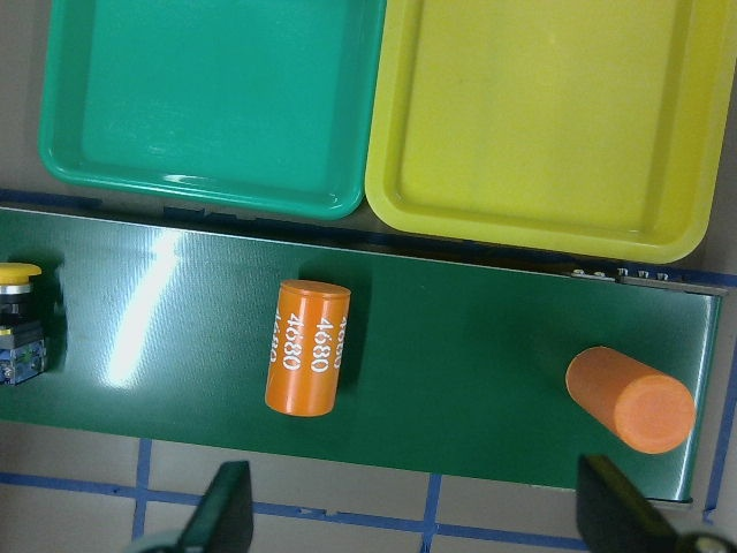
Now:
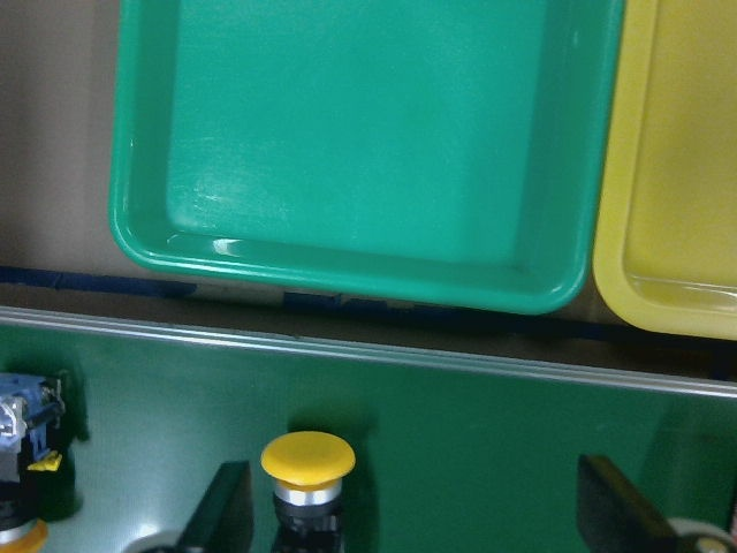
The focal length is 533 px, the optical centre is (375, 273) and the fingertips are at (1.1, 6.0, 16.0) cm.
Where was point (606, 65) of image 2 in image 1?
[374, 53]
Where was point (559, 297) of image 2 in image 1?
[345, 208]
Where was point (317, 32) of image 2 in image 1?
[192, 25]
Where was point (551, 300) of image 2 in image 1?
[339, 210]
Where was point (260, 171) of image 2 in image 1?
[150, 120]
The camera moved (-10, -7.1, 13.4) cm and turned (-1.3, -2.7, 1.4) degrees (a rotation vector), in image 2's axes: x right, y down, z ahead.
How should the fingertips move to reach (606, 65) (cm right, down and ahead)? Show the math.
Same point in image 1: (374, 53)
Lens distortion: small
Without the rotation = (374, 53) rotated by (1.3, 2.7, -1.4) degrees = (394, 38)
Shift in x = 394 - 606 = -212 px
Pixels from centre = 394 - 375 = 19 px
Depth = (focal length · move right - pixels from centre · move ahead) / shift = (533 · (-10) - 19 · 13.4) / (-212) = (-5330 - 254.6) / (-212) = -5584.6 / (-212) = 26.3 cm
Right of the camera = (x - centre x) · depth / focal length = (606 - 375) · 26.3 / 533 = 11.4 cm
Down from the camera = (y - centre y) · depth / focal length = (65 - 273) · 26.3 / 533 = -10.3 cm
From the fingertips = (right, down, depth) - fingertips = (11.4, -10.3, 26.3) - (1.1, 6.0, 16.0) = (10.3, -16.3, 10.3) cm
Between the fingers? no
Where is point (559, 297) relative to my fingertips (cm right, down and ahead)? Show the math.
Same point in image 1: (345, 208)
Lens distortion: small
Without the rotation = (345, 208) rotated by (1.3, 2.7, -1.4) degrees = (368, 196)
Shift in x = 368 - 559 = -191 px
Pixels from centre = 368 - 375 = -7 px
Depth = (focal length · move right - pixels from centre · move ahead) / shift = (533 · (-10) - (-7) · 13.4) / (-191) = (-5330 - (-93.8)) / (-191) = -5236.2 / (-191) = 27.4 cm
Right of the camera = (x - centre x) · depth / focal length = (559 - 375) · 27.4 / 533 = 9.5 cm
Down from the camera = (y - centre y) · depth / focal length = (297 - 273) · 27.4 / 533 = 1.2 cm
From the fingertips = (right, down, depth) - fingertips = (9.5, 1.2, 27.4) - (1.1, 6.0, 16.0) = (8.4, -4.8, 11.4) cm
Between the fingers? no
